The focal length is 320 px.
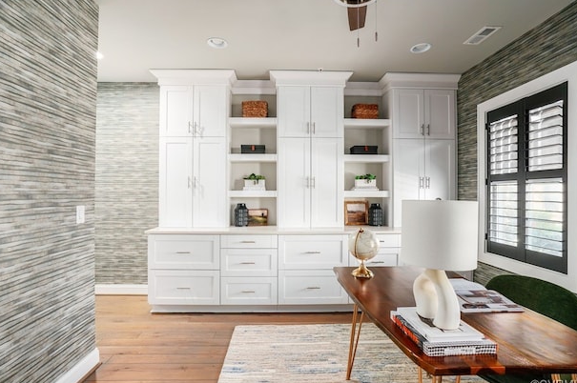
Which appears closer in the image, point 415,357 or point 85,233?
point 415,357

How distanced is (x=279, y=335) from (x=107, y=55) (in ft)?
10.3

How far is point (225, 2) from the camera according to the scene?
7.45ft

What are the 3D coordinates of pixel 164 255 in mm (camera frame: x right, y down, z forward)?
(-1290, 670, 3277)

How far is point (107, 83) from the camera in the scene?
12.7ft

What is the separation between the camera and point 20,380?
5.24ft

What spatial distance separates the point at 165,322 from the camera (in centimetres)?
309

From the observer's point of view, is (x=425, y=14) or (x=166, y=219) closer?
(x=425, y=14)

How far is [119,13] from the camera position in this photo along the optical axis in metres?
2.41

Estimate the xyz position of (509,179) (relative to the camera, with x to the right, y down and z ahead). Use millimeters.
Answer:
(2000, -107, 2888)

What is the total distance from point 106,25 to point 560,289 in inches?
138

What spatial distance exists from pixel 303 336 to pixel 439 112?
289cm

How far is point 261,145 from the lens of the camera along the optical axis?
3.76 m

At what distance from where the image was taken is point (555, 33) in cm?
242

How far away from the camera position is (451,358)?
1028 mm

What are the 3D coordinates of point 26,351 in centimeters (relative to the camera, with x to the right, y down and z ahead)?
(-137, 83, 163)

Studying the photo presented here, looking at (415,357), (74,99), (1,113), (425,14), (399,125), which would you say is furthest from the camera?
(399,125)

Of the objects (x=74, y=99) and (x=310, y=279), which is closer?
(x=74, y=99)

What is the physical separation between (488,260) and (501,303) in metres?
1.91

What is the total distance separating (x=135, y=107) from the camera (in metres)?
3.88

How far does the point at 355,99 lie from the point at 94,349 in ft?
12.1

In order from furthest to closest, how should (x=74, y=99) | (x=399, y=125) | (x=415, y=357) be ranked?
(x=399, y=125) → (x=74, y=99) → (x=415, y=357)

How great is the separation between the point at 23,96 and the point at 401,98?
343 centimetres
